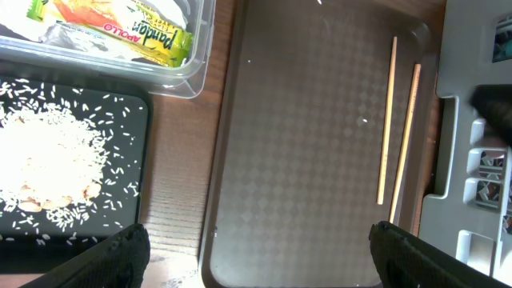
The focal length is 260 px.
Prompt: Would the hand remain short of the snack wrapper seen at (x=121, y=25) following a 8.6 cm forward move along its axis? (yes/no)
Response: Yes

Prompt: Is the snack wrapper seen at (x=121, y=25) on the left or right of the gripper as seen in the photo?
Response: left

